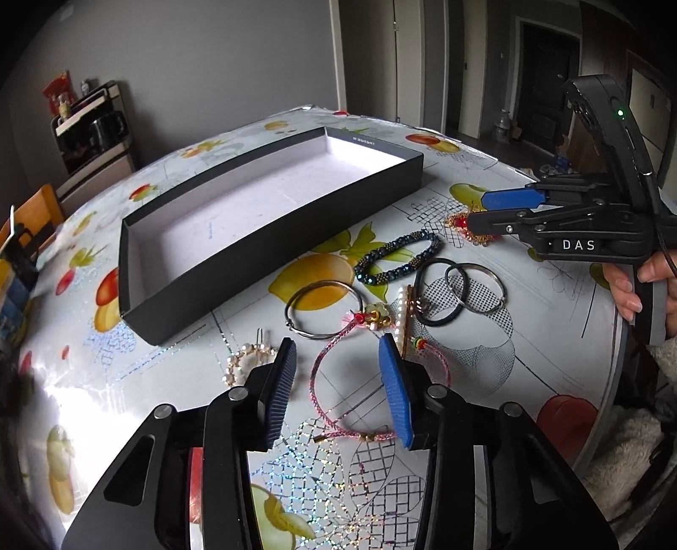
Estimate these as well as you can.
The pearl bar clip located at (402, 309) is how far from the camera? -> ~6.2 inches
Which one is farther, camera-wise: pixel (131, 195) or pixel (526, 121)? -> pixel (526, 121)
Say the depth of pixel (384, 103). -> ~80.6 inches
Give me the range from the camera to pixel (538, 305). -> ~6.0 inches
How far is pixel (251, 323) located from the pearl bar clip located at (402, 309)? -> ~3.8 inches
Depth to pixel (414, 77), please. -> ~66.7 inches
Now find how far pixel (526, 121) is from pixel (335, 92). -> ~124.3 inches
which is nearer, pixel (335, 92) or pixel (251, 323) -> pixel (251, 323)
